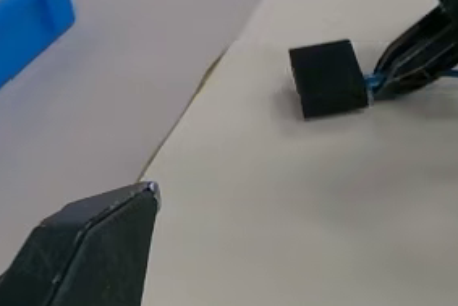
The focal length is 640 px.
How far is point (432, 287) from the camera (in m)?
0.295
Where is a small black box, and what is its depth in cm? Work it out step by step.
Pixel: (327, 73)
Endpoints: (297, 85), (362, 72)
Size in pixels = sqrt((362 - 297)**2 + (85 - 72)**2) = 66 px
Real size ~ 4.4 cm
Depth = focal length * real size / size in pixels = 640 * 4.4 / 66 = 42.7 cm
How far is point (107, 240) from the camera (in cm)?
7.9
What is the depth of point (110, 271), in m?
0.080
